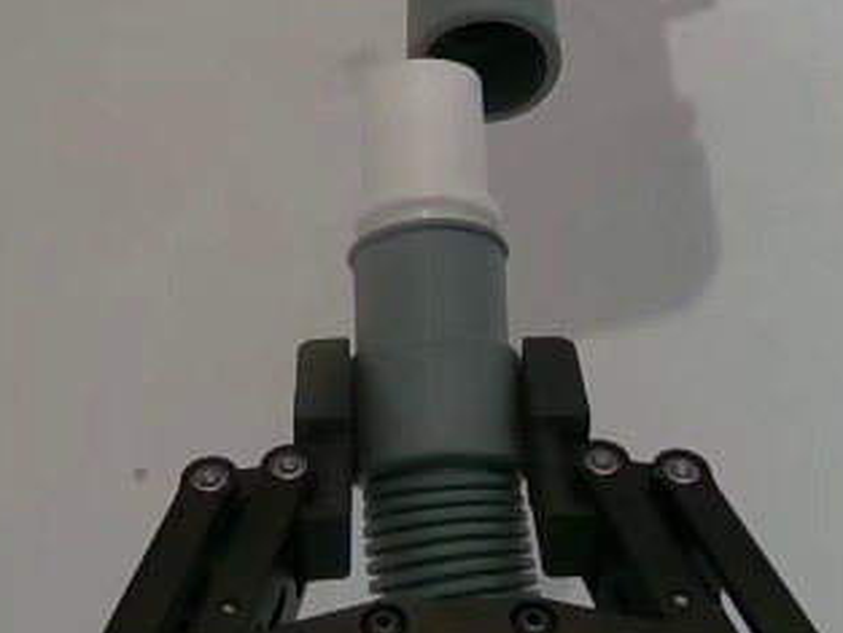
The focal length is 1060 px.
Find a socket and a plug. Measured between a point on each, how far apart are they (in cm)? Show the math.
Socket: at (488, 12), depth: about 18.9 cm
Plug: at (426, 141), depth: about 17.7 cm
Gap across the image: about 2.7 cm
Depth gap = 18.9 - 17.7 = 1.2 cm
Straight-line distance = sqrt(gap across the image^2 + depth gap^2) = sqrt(2.7^2 + 1.2^2) = 3.0 cm
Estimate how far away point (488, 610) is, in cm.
12.2
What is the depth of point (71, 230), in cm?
41.1
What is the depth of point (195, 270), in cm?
38.0
